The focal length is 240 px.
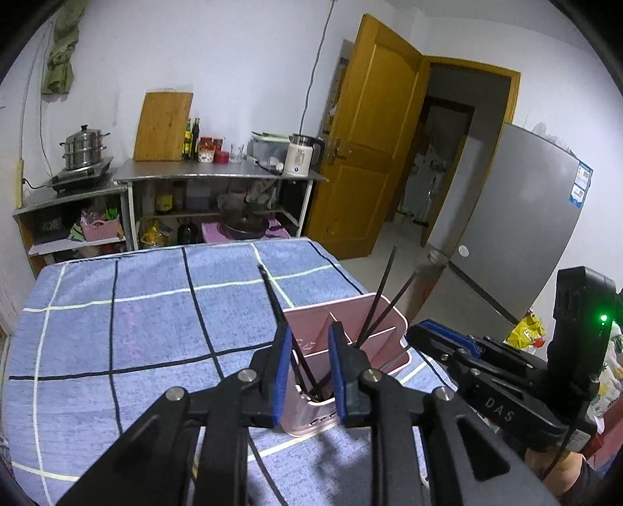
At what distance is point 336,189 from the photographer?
5.149 ft

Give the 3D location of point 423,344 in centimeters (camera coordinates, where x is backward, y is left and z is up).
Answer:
(-15.8, -8.6, -5.8)

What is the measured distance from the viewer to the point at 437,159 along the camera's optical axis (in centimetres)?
317.4

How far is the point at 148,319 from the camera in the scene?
0.323 m

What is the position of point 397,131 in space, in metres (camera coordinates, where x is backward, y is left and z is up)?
(-1.516, -0.676, 1.031)

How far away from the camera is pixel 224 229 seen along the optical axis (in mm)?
1348

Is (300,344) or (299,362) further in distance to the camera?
(300,344)

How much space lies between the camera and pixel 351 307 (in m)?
0.285

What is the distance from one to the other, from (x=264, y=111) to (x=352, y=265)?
1.390m

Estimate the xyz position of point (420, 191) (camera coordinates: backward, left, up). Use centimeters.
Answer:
(-342.2, -180.3, 122.4)

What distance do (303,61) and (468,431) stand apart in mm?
1863

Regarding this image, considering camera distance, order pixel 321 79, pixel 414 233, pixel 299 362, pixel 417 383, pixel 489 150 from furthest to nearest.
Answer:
pixel 414 233 > pixel 489 150 > pixel 321 79 > pixel 417 383 > pixel 299 362

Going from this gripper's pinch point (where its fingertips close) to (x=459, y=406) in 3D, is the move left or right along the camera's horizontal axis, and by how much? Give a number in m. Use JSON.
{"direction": "right", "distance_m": 0.048}

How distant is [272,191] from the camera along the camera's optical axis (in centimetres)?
152.4

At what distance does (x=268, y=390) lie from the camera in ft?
0.239

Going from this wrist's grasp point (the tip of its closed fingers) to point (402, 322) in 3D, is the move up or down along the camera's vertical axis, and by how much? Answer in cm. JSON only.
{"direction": "down", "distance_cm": 3.1}

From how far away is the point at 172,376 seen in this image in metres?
0.263

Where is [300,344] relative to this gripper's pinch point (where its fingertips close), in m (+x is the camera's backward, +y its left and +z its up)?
(-0.145, 0.009, -0.057)

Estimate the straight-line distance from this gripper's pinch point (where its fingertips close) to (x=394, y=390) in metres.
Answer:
0.070

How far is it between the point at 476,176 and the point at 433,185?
1474mm

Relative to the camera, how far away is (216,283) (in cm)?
44.0

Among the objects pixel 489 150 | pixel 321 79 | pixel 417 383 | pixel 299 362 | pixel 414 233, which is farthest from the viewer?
pixel 414 233

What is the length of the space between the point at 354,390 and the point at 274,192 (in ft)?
5.208

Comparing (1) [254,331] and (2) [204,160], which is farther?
(2) [204,160]

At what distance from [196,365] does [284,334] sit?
0.255 meters

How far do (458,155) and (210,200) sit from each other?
8.870 ft

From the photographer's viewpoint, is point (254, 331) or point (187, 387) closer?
point (187, 387)
